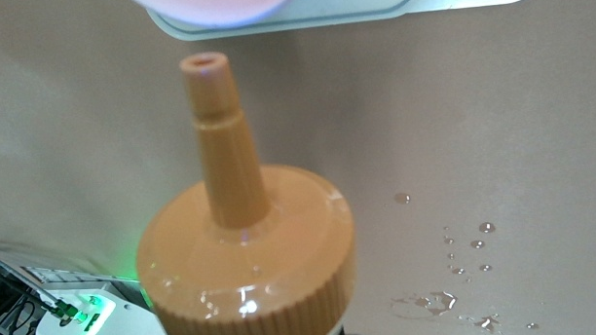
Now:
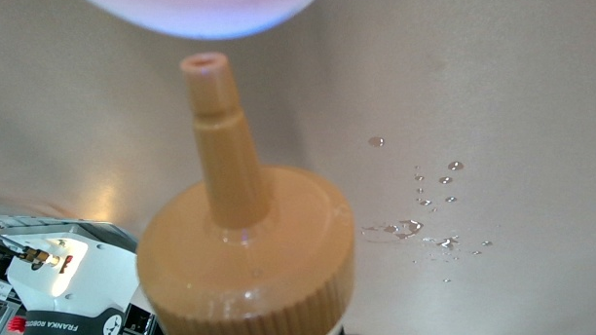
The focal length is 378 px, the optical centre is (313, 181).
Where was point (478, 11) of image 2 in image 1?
[493, 61]
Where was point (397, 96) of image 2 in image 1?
[420, 149]
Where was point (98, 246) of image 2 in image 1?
[126, 306]
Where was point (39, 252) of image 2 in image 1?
[69, 307]
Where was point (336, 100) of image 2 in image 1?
[360, 153]
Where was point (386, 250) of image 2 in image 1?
[418, 329]
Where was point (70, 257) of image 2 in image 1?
[97, 315]
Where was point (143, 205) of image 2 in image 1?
hidden
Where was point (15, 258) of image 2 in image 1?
[47, 313]
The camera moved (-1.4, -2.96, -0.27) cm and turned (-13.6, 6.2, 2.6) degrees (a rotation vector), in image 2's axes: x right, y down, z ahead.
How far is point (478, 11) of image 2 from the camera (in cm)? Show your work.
Match in image 1: (493, 61)
Lens distortion: small
Corrected for the turn = (493, 61) rotated by (13.6, -6.2, -2.6) degrees = (454, -48)
Disparity in y = -48 - 11 = -59 px
Pixels from centre = -48 - 181 = -229 px
Depth = (focal length * move down - pixels from centre * move ahead) / disparity = (378 * (-2.96) - (-229) * (-0.27)) / (-59) = (-1118.88 - 61.83) / (-59) = -1180.71 / (-59) = 20.0 cm
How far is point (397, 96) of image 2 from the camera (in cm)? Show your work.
Match in image 1: (420, 149)
Lens distortion: small
Corrected for the turn = (420, 149) rotated by (13.6, -6.2, -2.6) degrees = (377, 53)
Disparity in y = 53 - 96 = -43 px
Pixels from centre = 53 - 181 = -128 px
Depth = (focal length * move down - pixels from centre * move ahead) / disparity = (378 * (-2.96) - (-128) * (-0.27)) / (-43) = (-1118.88 - 34.56) / (-43) = -1153.44 / (-43) = 26.8 cm
